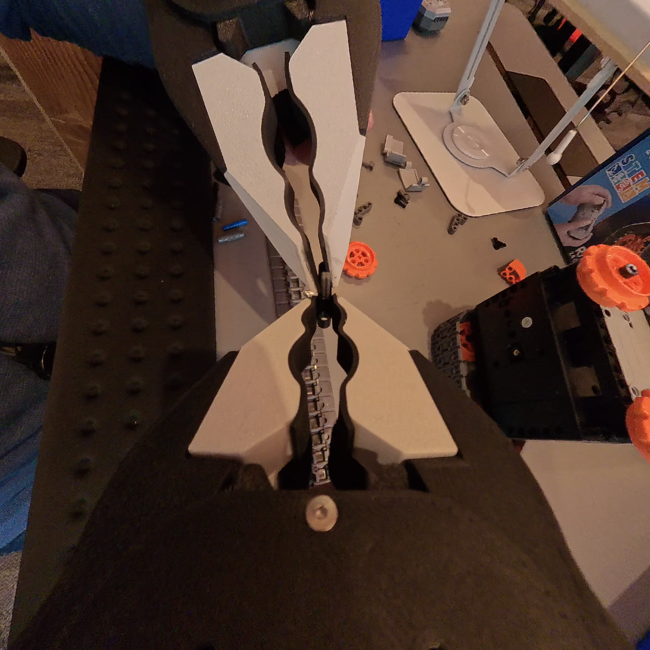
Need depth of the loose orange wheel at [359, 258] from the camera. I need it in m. roughly 0.274m
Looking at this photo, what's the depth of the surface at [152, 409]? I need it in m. roughly 0.178m
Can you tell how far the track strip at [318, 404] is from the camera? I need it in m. roughly 0.216m
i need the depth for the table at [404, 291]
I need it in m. roughly 0.281m
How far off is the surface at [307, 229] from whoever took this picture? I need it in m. roughly 0.280m
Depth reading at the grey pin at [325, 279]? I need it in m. roughly 0.127m
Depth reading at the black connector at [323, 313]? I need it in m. roughly 0.139m
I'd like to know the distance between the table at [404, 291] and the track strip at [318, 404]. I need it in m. roughly 0.146m
